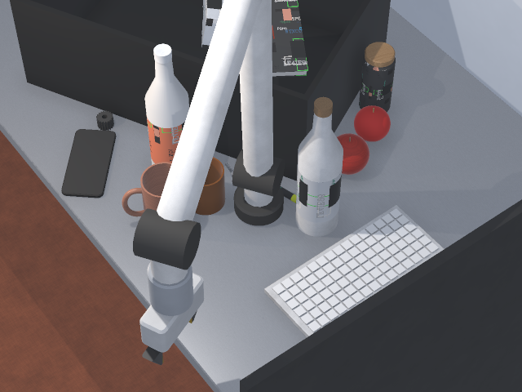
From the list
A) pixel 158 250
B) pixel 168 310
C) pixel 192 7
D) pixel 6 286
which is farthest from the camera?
pixel 6 286

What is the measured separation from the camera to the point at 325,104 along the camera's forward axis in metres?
1.938

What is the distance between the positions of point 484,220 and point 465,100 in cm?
29.6

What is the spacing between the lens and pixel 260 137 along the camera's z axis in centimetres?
199.6

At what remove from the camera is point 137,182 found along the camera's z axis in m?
2.227

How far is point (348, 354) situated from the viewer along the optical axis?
1941 millimetres

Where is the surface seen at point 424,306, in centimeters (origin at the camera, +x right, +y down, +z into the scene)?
(27.1, 18.3, 200.7)

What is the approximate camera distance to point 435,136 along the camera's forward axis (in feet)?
7.538

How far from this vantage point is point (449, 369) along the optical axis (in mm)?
2284

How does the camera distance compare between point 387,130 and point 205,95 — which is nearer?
point 205,95

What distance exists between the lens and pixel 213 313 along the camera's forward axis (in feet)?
6.711

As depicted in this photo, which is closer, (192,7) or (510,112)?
(510,112)

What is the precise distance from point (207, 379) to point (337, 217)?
0.380 m

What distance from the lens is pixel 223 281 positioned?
208.7cm

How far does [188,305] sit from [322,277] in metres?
0.382

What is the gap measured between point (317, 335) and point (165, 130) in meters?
0.489

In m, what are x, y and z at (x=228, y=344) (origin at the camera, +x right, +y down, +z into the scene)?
(-0.053, 0.245, 2.007)
